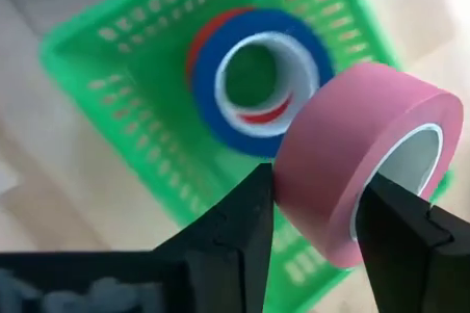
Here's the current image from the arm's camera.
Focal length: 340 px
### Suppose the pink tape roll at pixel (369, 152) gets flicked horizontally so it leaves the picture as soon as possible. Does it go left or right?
Right.

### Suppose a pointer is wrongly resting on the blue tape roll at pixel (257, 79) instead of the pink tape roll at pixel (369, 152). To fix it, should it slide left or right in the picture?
Right.

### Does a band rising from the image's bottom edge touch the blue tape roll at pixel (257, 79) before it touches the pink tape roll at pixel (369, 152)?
No.

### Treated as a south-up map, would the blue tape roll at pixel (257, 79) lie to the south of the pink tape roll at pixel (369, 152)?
Yes.

